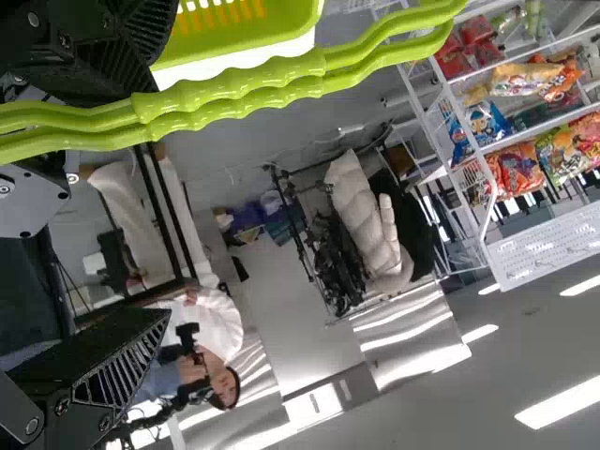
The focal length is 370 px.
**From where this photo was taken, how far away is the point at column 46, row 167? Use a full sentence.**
From where the picture was taken, the point at column 46, row 167 is about 21.0 centimetres away.

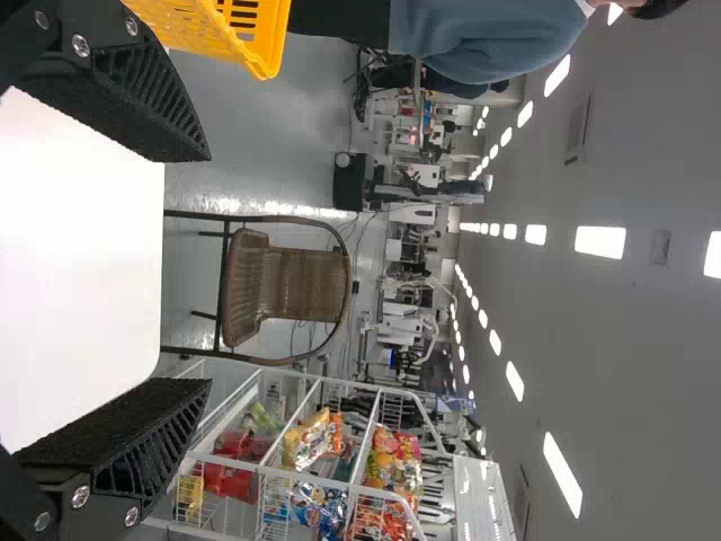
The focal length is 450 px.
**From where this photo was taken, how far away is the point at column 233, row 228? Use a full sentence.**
From where the picture was taken, the point at column 233, row 228 is about 241.7 centimetres away.

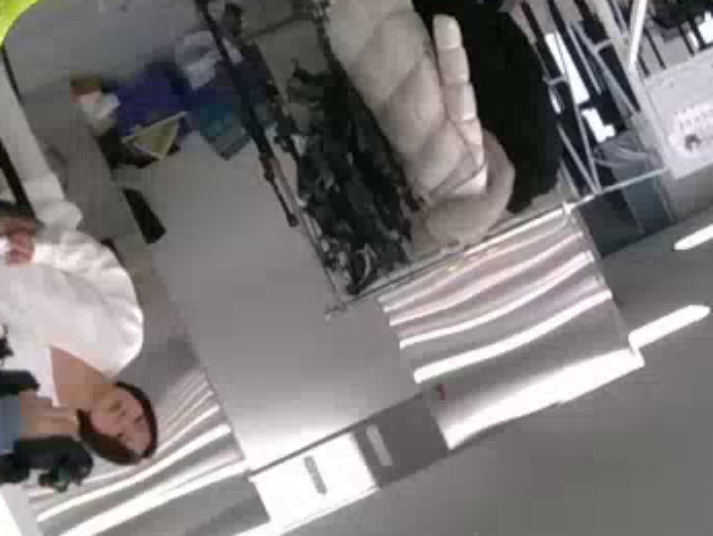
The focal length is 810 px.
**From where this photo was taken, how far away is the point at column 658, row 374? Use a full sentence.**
From where the picture was taken, the point at column 658, row 374 is about 469.1 centimetres away.

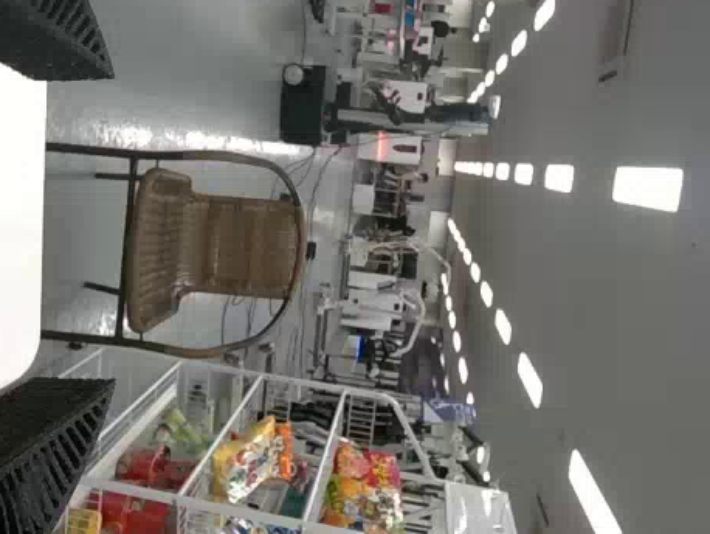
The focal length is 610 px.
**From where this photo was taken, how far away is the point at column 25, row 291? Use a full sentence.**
From where the picture was taken, the point at column 25, row 291 is about 60.8 centimetres away.

